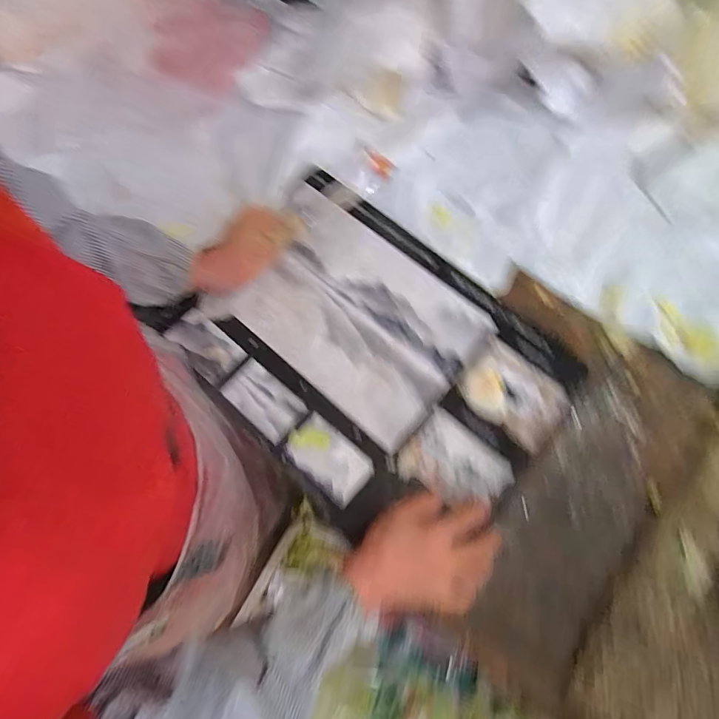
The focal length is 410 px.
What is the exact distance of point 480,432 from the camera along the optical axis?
0.50 meters

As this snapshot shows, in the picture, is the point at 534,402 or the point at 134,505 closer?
the point at 134,505

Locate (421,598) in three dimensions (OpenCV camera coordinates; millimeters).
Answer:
(63, 245, 425)

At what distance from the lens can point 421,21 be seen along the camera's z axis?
2.217 feet

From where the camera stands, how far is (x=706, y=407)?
20.10 inches

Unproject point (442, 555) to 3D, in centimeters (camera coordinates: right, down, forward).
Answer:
(8.8, 20.8, 44.0)

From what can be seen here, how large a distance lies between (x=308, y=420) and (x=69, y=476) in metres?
0.30

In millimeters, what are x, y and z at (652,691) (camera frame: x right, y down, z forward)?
(287, 326, 407)

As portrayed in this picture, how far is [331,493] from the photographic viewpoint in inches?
18.58

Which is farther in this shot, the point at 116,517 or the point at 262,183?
the point at 262,183

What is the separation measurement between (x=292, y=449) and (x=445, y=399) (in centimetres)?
19.4

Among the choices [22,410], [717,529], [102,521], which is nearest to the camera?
[22,410]

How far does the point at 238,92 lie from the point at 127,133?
177 mm

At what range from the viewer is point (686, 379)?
1.732ft

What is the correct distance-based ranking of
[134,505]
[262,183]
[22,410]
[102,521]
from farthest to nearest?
[262,183] > [134,505] > [102,521] > [22,410]

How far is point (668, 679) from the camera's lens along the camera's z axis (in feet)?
1.35

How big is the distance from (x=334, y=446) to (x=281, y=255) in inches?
10.14

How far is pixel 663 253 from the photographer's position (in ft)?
1.95

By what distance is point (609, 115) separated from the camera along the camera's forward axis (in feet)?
2.09

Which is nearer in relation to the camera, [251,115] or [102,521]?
[102,521]

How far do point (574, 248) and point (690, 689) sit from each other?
0.52m

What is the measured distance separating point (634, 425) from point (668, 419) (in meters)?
0.04

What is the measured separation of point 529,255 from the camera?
59.3 cm
